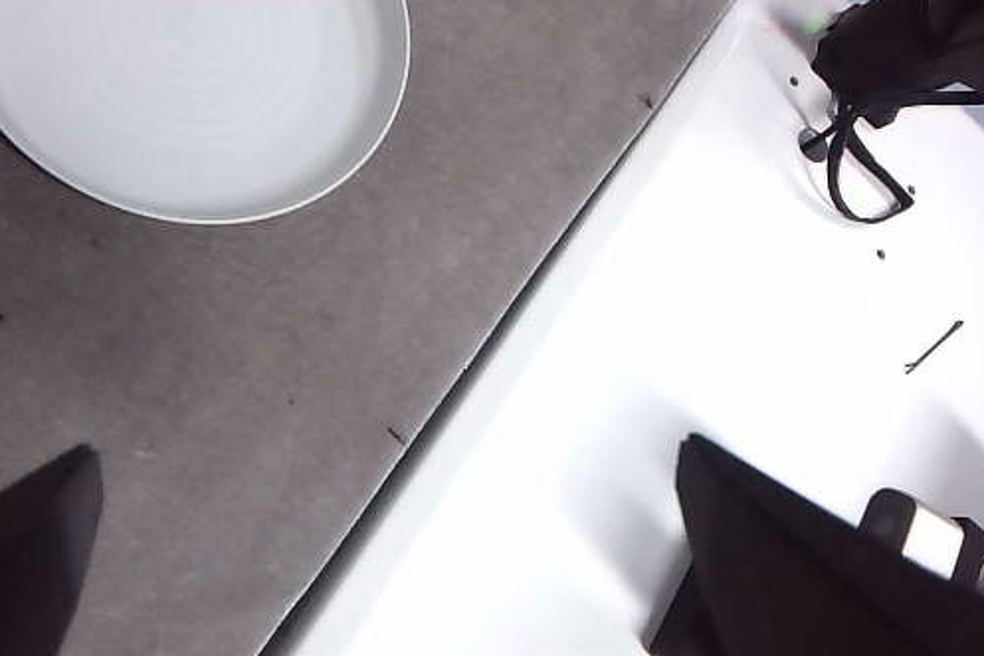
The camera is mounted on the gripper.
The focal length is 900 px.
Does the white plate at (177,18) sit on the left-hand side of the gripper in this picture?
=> Yes.
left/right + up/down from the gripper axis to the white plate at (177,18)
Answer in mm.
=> 91 millimetres to the left and 29 millimetres up.
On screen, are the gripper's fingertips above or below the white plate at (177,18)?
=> Below.
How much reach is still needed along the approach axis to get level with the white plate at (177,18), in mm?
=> 281 millimetres.
